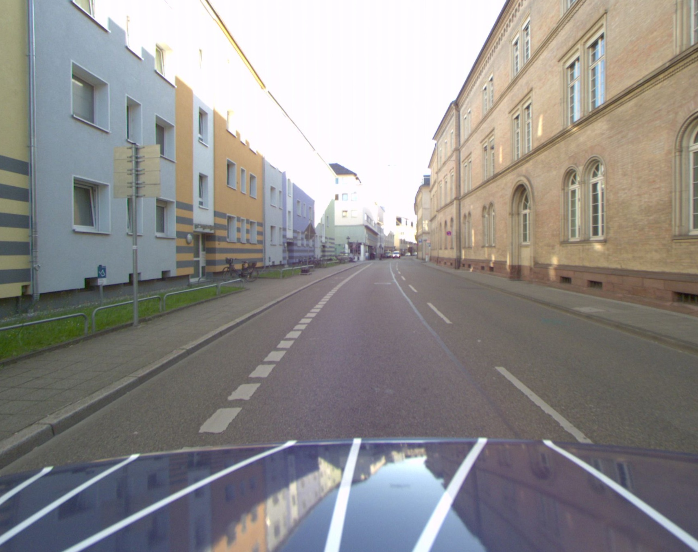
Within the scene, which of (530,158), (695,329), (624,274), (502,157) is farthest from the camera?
(502,157)

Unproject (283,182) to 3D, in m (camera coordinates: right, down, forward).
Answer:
(-4.94, -7.22, 28.12)

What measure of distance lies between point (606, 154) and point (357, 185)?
56.1m

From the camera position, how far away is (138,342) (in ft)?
22.0

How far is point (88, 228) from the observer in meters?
10.2

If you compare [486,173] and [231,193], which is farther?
[486,173]

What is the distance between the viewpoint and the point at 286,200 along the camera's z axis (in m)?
29.0

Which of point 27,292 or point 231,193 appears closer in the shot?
point 27,292

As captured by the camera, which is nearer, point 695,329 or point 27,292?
point 695,329

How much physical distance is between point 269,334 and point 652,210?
9.91 meters

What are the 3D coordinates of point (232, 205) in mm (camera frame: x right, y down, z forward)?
(-5869, -3615, 18734)

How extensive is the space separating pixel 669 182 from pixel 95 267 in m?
14.5

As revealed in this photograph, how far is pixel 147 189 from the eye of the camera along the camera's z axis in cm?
704

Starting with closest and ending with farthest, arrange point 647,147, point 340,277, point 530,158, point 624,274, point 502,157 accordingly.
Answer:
1. point 647,147
2. point 624,274
3. point 530,158
4. point 502,157
5. point 340,277

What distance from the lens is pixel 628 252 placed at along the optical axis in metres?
10.1

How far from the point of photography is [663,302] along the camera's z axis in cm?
882

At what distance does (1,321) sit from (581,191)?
16.1 m

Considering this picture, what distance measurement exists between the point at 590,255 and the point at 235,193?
16029 mm

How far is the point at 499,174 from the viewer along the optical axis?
20.2 metres

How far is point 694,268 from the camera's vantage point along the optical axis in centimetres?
803

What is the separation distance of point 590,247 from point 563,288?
7.10 ft

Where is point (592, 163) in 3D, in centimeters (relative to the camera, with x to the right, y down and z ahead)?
(798, -369, 1169)

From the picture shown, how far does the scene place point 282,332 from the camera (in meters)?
7.82
